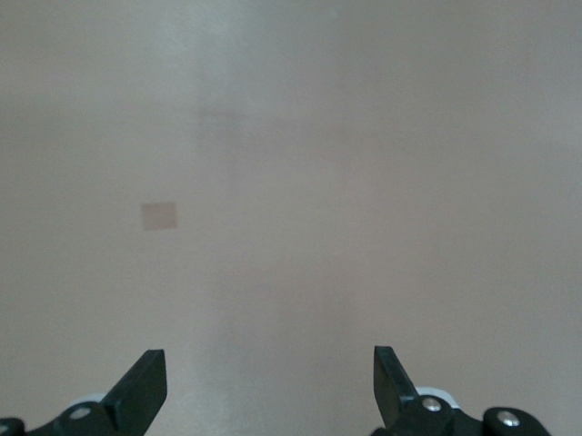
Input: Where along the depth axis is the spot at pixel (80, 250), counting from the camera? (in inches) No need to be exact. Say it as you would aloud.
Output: twelve inches
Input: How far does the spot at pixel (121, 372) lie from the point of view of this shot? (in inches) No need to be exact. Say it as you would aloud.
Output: twelve inches
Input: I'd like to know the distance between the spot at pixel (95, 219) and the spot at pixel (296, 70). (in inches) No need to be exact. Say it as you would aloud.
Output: nine inches
